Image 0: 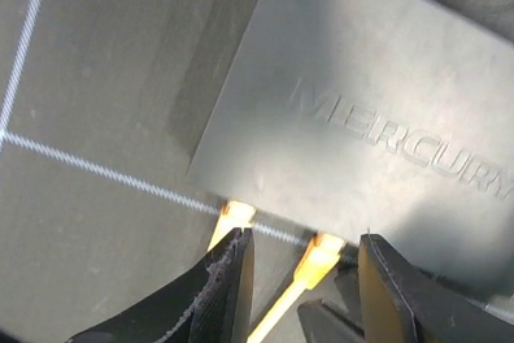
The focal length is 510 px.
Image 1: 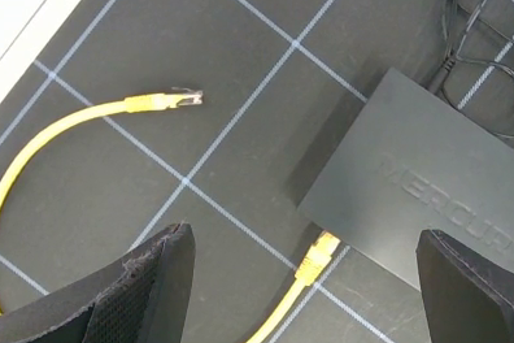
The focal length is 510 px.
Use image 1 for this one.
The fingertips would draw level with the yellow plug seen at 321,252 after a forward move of 8 cm.
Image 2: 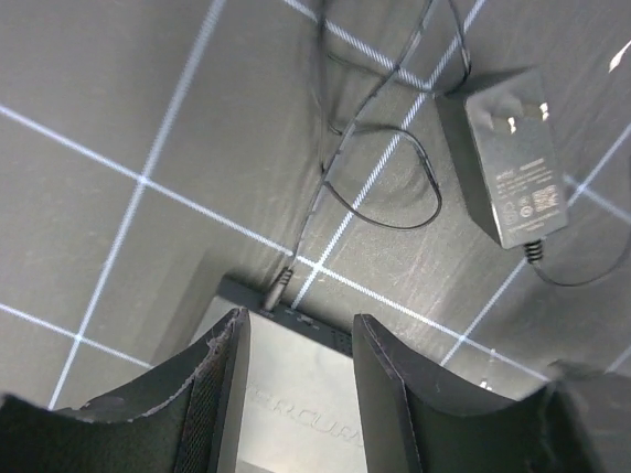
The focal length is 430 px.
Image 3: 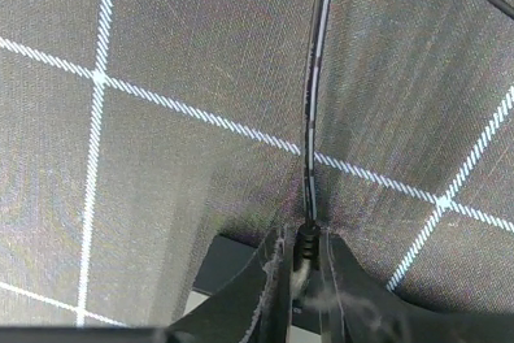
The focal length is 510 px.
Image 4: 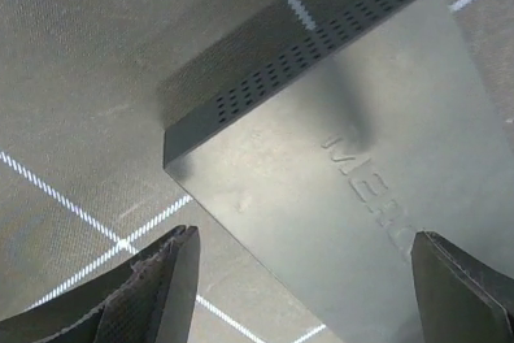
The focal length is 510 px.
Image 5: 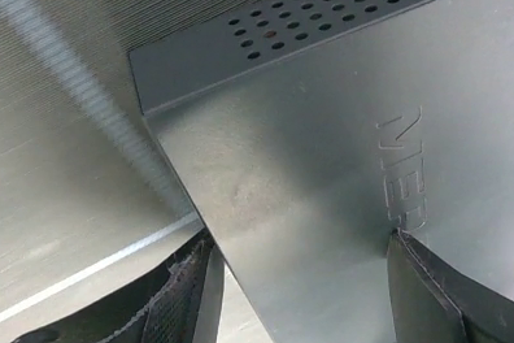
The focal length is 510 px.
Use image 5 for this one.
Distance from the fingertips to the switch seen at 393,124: 5 cm.
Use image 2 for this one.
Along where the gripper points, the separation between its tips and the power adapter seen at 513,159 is 7 cm.
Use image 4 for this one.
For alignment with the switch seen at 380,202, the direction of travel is right.
